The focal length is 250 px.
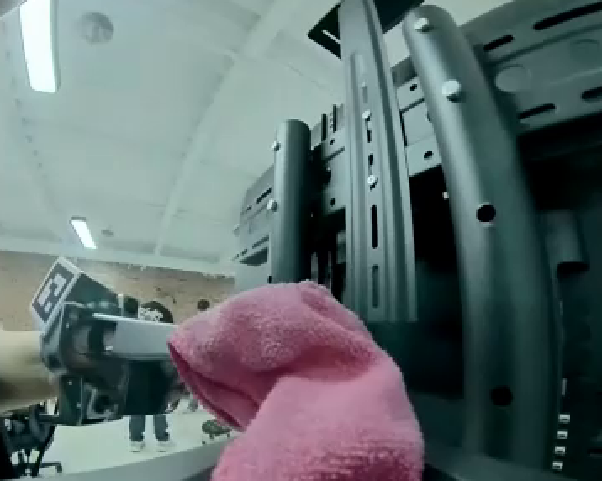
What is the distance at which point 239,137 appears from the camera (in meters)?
2.237

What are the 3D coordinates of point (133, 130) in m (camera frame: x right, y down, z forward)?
(-1.425, -1.000, 2.024)

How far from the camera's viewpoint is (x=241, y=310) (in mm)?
90

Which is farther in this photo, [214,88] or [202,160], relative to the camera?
[202,160]

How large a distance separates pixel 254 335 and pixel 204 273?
5.155 metres

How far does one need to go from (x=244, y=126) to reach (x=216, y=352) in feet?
7.602

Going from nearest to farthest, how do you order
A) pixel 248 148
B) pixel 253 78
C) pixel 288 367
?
pixel 288 367 < pixel 253 78 < pixel 248 148

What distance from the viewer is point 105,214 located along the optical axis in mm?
3247

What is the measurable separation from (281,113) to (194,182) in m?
1.336

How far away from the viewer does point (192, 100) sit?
1.843 m

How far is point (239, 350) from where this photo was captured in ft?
0.268

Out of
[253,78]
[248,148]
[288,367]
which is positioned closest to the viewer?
[288,367]

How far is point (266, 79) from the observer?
1.719 meters

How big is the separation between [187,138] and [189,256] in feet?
9.719

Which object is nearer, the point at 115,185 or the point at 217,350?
the point at 217,350

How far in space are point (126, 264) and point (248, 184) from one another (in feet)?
9.451

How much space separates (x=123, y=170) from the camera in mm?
2487

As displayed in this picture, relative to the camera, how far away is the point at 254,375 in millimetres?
78

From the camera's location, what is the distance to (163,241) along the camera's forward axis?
13.521 ft

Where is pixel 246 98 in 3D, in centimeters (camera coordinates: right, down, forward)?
(-40.9, -106.5, 186.3)

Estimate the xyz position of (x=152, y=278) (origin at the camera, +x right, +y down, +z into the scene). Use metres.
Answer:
(-2.690, 0.578, 4.284)

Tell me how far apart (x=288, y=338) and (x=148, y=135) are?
2624mm

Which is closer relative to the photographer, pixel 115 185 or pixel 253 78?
pixel 253 78
